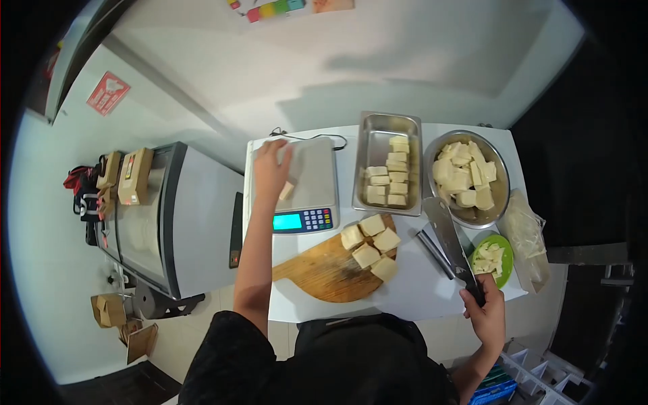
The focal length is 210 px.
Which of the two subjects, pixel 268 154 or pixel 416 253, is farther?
pixel 416 253

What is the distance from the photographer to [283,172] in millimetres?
391

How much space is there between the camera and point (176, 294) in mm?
678

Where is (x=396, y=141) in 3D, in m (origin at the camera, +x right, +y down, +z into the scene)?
(0.188, -0.193, 0.505)

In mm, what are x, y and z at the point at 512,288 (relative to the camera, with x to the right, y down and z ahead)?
(559, 223, 400)

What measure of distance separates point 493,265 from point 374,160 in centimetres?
43.3

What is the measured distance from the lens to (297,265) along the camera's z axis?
0.511 metres

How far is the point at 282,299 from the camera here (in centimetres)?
51.0

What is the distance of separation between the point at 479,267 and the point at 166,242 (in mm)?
1056

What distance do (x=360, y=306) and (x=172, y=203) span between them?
788 millimetres

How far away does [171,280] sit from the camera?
0.656m

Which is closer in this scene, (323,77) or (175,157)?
(323,77)

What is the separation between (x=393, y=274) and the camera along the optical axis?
44.9 centimetres

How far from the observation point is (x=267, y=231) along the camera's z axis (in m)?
0.364

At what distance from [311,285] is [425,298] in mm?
376

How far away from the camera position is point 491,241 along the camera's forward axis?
1.336ft

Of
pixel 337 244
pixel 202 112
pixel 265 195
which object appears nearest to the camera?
pixel 265 195

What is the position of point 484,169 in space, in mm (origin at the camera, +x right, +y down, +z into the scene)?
(402, -114, 404)

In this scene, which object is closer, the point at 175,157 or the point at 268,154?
the point at 268,154

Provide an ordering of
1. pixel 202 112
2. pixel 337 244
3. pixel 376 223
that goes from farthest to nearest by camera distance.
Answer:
pixel 202 112
pixel 337 244
pixel 376 223

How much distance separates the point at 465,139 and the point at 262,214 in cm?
52.2

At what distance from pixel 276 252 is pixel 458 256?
0.438 metres

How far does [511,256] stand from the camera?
1.232ft
